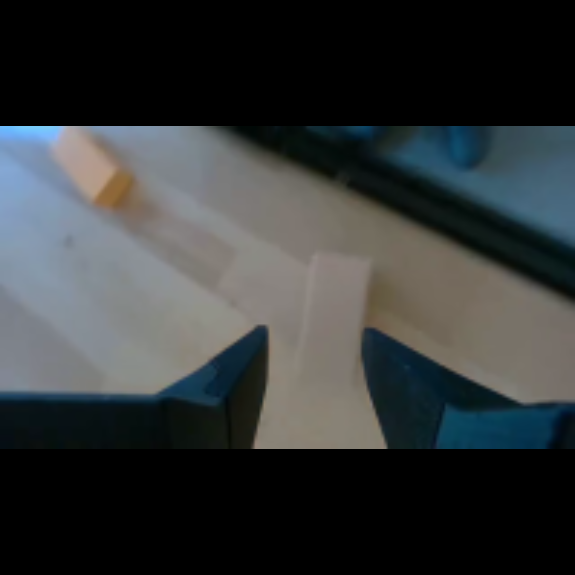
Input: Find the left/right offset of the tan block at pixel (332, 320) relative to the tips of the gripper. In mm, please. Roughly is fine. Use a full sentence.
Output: With respect to the gripper tips, the lateral displacement of the tan block at pixel (332, 320) is 13 millimetres to the right.
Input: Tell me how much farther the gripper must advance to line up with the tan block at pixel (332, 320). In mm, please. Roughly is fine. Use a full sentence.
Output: Ignoring sideways offset, the tan block at pixel (332, 320) is ahead of the fingertips along the gripper's axis by 49 millimetres.
